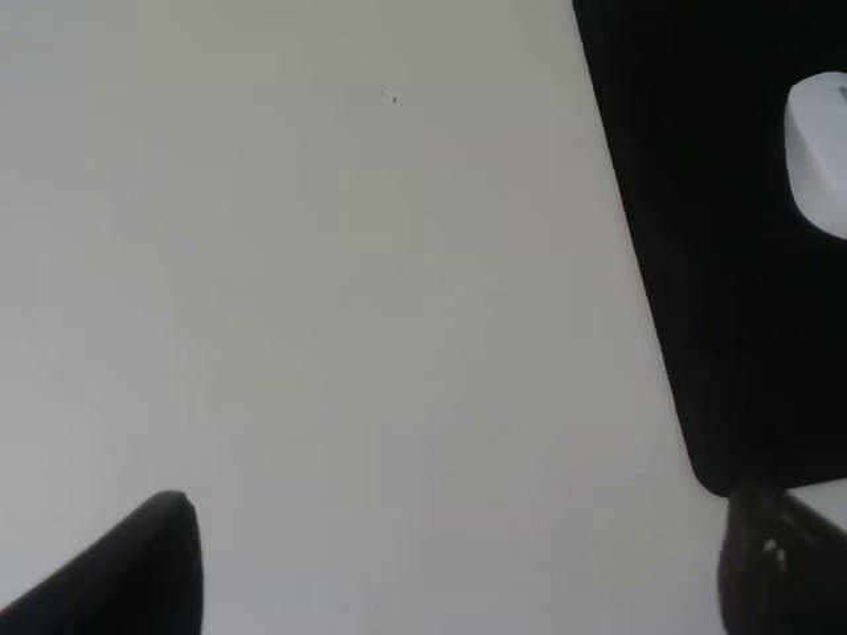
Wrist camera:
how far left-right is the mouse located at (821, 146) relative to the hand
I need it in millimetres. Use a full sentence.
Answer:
With respect to the gripper tips, the lateral displacement of the mouse located at (821, 146) is 196 millimetres to the right.
